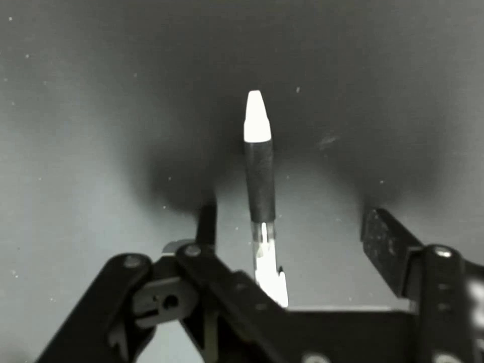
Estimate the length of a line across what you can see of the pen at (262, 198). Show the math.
True size: about 1.1 cm
Edge pixels: (248, 200), (274, 198)
Apparent size = sqrt((274 - 248)^2 + (200 - 198)^2) = 26 px
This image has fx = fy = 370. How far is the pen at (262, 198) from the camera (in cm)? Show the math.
Depth = focal length * true size / apparent size = 370 * 1.1 / 26 = 15.7 cm
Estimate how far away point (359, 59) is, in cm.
15.0
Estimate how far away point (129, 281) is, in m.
0.104
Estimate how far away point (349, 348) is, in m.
0.083
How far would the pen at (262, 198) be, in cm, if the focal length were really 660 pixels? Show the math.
Depth = focal length * true size / apparent size = 660 * 1.1 / 26 = 27.9 cm
